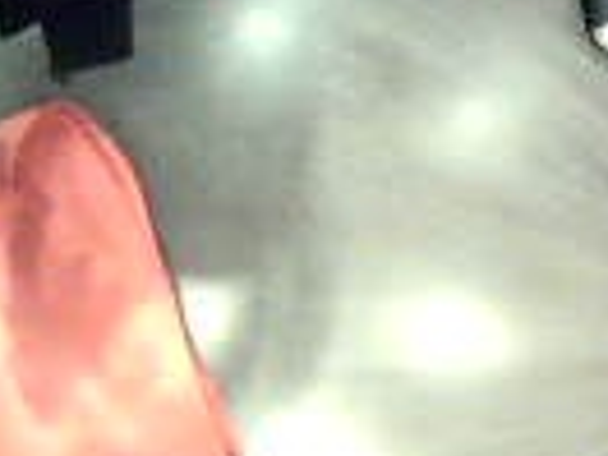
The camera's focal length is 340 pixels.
Q: In the actual world, the surface at column 389, row 29 is how far from the surface at column 587, row 154? A rough figure will do.
A: 0.24 metres
Q: Distance of the surface at column 587, row 154 from camera < 0.62 metres? (yes/no)
A: yes
Q: Not the pixel distance, the real one: how far is the surface at column 472, row 34 from the surface at column 260, row 57? A rough figure will do.
A: 0.17 metres
Q: What depth would a depth sensor at the camera report for the surface at column 274, row 297? A rough figure will do.
A: 0.22 metres
Q: Q: distance between the surface at column 352, row 370 and the surface at column 343, row 426? A rough figure will do.
A: 0.04 metres
Q: From the camera, how far is the surface at column 472, row 34? A rough figure will do.
A: 0.24 metres
Q: What is the distance between the camera and the surface at column 260, row 57? A rough figure will do.
A: 0.21 metres
